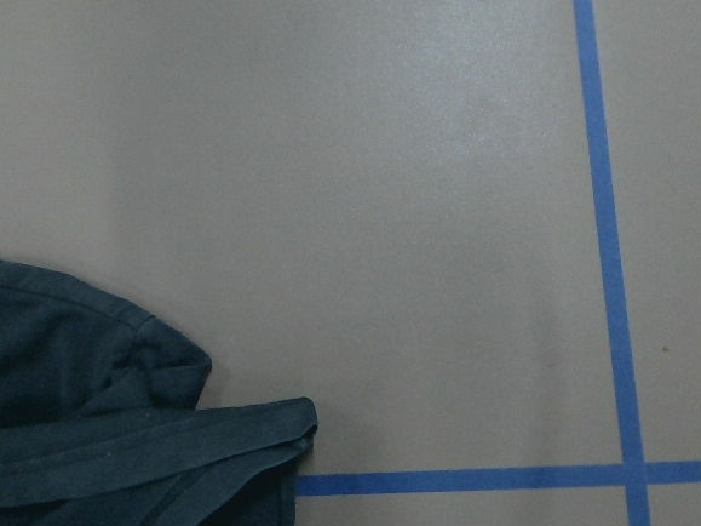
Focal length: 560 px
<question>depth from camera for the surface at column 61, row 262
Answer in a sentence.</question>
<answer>From the viewpoint of this photo, the surface at column 61, row 262 is 0.296 m away.</answer>
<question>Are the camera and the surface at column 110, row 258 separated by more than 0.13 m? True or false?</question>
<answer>True.</answer>
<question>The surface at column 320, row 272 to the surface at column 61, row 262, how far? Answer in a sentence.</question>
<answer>The 3D distance between the surface at column 320, row 272 and the surface at column 61, row 262 comes to 0.138 m.</answer>
